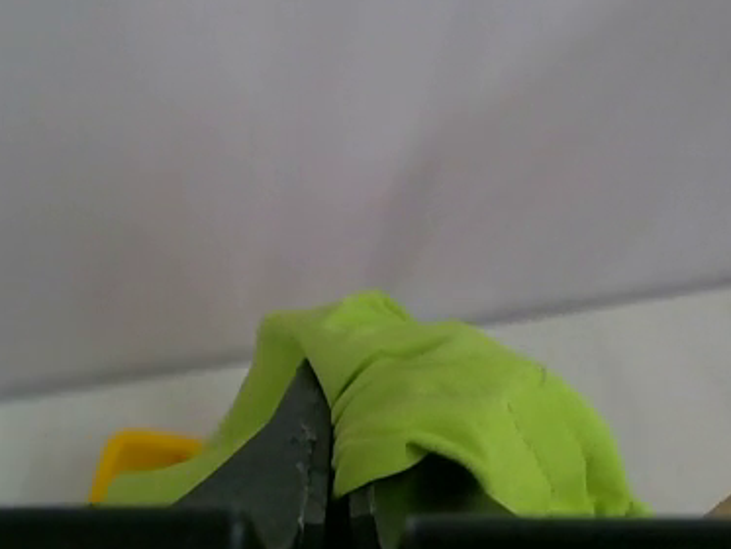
Does the surface at column 318, row 499 sit beyond the 0.05 meters mark from the camera? (Y/N) Answer: Y.
Tell me how far into the scene the surface at column 146, row 251 sits, measured from the camera. Roughly is fine. Answer: Approx. 0.50 meters.
The surface at column 163, row 314: more than 0.78 meters from the lens or not? (Y/N) Answer: N.
How far is it from the surface at column 146, row 251 over to the surface at column 645, row 91? Roughly is fine. Answer: Approx. 0.35 meters.
Could you check which is nearer to the camera, the surface at column 512, row 122 or the surface at column 138, row 14? Answer: The surface at column 138, row 14.
Camera-to-surface at column 20, row 395 range? Roughly is fine. Answer: Approx. 0.59 meters.
How far is the surface at column 645, row 91 from me, looking through this camera? Roughly is fine. Answer: Approx. 0.51 meters.
